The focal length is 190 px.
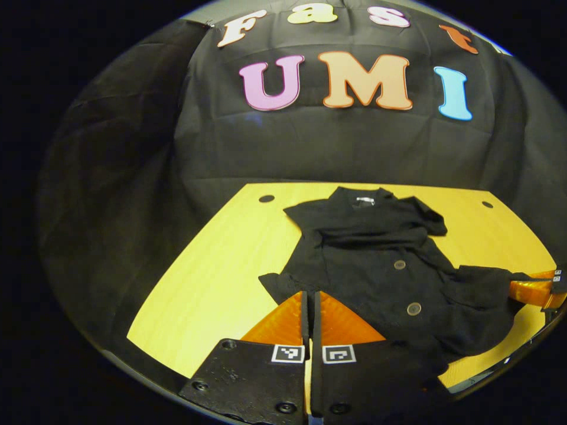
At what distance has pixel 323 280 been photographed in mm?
271

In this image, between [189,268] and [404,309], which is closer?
[404,309]

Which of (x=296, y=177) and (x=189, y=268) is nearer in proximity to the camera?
(x=189, y=268)

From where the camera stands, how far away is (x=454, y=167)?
477mm

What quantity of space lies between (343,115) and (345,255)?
585mm

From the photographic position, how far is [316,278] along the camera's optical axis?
277 mm

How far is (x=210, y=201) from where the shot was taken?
3.106ft

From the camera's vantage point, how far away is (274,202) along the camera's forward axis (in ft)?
1.811

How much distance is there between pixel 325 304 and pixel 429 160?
72.9 cm

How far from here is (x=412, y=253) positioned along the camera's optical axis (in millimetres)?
268

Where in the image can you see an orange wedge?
(533,290)

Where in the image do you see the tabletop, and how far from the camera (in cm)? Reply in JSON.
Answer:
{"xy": [202, 277], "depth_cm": 31.6}

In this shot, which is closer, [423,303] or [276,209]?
[423,303]

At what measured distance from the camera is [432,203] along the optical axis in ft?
1.502

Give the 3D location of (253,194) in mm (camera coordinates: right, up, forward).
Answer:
(-104, 68, 625)

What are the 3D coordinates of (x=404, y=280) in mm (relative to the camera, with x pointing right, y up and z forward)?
(183, -122, 226)

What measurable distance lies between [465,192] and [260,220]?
2.597ft

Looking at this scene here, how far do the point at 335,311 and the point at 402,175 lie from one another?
0.711 meters

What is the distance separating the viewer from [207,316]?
0.785ft
